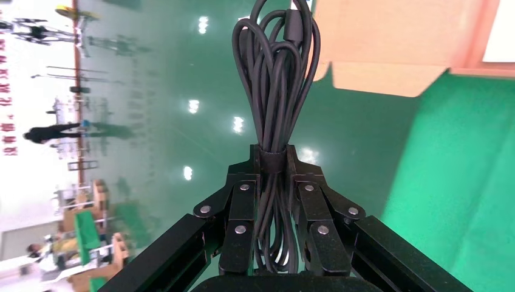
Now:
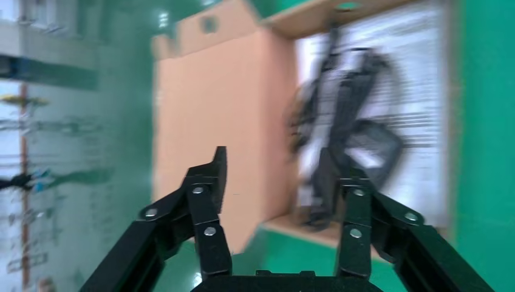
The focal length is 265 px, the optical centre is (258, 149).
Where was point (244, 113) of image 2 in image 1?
out of view
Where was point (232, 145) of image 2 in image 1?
out of view
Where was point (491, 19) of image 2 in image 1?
out of view
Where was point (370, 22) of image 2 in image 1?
out of view
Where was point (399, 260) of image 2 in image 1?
on the gripper
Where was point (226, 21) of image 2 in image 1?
out of view
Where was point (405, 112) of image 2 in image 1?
out of view
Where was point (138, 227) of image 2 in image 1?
on the gripper
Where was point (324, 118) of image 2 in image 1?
out of view
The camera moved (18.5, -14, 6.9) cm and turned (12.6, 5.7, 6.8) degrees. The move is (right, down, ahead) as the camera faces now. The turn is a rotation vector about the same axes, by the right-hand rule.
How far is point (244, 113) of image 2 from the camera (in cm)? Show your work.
Match in image 1: out of view, so can't triangulate
Estimated depth ≈ 31.9 cm
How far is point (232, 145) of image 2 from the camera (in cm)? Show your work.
Match in image 1: out of view, so can't triangulate
Estimated depth ≈ 33.4 cm
